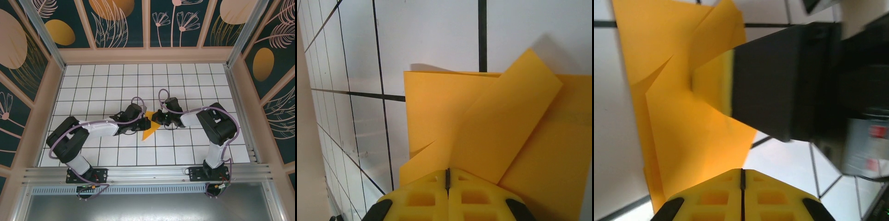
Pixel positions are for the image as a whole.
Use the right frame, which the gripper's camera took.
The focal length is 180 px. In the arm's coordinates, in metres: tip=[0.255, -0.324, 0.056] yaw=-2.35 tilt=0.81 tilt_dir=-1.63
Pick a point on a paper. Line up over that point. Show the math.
Paper: at (685, 128)
Going straight down, the gripper lands at: (704, 161)
Gap right in the image ≈ -0.013 m
Gap up in the image ≈ 0.023 m
Image right, in the arm's axes = (cos(yaw), sin(yaw)) = (cos(-2.35), sin(-2.35)) = (-0.703, -0.711)
Image up, in the arm's axes = (-sin(yaw), cos(yaw)) = (0.711, -0.703)
Move = gap right × image right + gap up × image up = -0.013 × (-0.703, -0.711) + 0.023 × (0.711, -0.703) = (0.025, -0.007) m
New position = tip + move = (0.255, -0.324) + (0.025, -0.007) = (0.280, -0.331) m
Length of the move = √(0.025² + (-0.007)²) = 0.026 m
Lined up before the move (within 0.02 m)? 0.026 ≥ 0.02, so no
